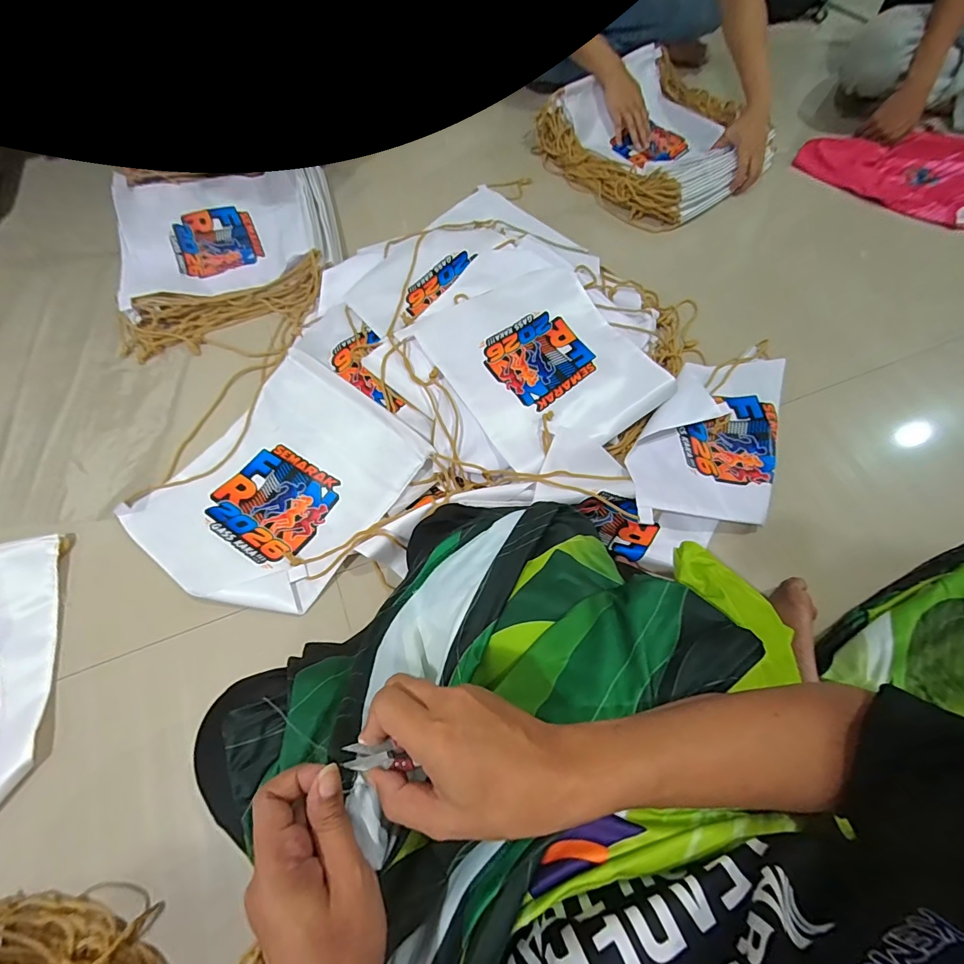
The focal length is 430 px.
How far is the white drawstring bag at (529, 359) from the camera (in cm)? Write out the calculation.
Edge pixels: (492, 290), (606, 443)
Actual span ≈ 32.3 cm
Span in pixels = √((606 − 492)² + (443 − 290)²) = 191 px
Depth = focal length × actual span / span in pixels = 430 × 32.3 / 191 = 72.7 cm
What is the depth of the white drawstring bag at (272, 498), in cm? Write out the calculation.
Edge pixels: (185, 592), (375, 403)
Actual span ≈ 41.6 cm
Span in pixels = √((375 − 185)² + (592 − 403)²) = 268 px
Depth = focal length × actual span / span in pixels = 430 × 41.6 / 268 = 66.7 cm
